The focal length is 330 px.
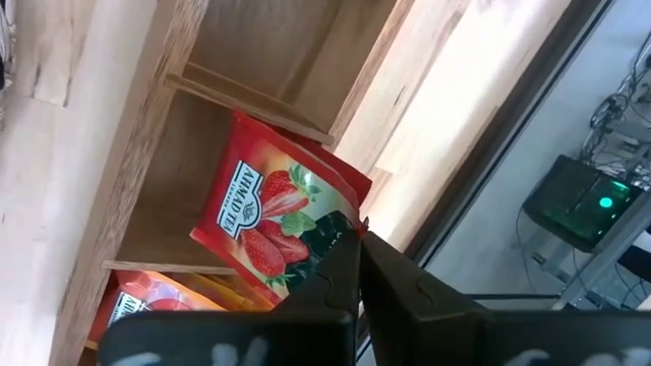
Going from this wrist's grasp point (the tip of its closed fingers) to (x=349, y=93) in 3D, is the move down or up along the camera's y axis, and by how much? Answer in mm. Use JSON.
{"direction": "up", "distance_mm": 57}

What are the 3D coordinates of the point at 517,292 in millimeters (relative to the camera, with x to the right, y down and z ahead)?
(1582, 891, 2724)

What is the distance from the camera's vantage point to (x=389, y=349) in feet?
0.24

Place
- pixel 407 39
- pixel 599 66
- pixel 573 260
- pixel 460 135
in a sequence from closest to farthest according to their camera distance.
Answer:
1. pixel 407 39
2. pixel 460 135
3. pixel 599 66
4. pixel 573 260

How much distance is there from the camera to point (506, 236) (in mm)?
2138

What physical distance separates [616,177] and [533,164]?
0.47 metres

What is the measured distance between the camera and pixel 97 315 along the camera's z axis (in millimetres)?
141

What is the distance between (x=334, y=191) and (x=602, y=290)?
8.893ft

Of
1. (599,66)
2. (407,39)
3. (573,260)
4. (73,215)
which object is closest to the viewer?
(73,215)

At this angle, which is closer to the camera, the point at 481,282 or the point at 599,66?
the point at 599,66

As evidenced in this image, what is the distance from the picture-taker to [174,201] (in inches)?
6.68

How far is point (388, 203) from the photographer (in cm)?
26.8

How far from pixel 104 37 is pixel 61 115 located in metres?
0.04

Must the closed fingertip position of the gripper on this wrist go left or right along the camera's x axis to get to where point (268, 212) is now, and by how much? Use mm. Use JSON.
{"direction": "left", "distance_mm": 33}

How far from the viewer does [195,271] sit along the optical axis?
0.485ft

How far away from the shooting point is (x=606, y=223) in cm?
181.4

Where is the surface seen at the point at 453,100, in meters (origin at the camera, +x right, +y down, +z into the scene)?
(0.093, -0.062, 0.241)

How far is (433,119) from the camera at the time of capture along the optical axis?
0.796 ft

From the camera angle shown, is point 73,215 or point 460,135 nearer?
point 73,215

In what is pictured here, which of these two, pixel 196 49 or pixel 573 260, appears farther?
pixel 573 260

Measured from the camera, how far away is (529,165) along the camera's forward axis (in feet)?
5.98

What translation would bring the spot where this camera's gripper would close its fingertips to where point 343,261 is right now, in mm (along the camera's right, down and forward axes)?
(-6, 0, -28)

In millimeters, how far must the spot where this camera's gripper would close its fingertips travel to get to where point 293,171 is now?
35

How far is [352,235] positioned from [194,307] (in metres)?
0.09

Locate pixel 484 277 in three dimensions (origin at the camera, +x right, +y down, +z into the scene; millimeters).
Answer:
(1110, 647, 2311)

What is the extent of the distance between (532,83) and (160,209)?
0.919 feet

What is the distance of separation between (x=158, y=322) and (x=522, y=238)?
2.64 metres
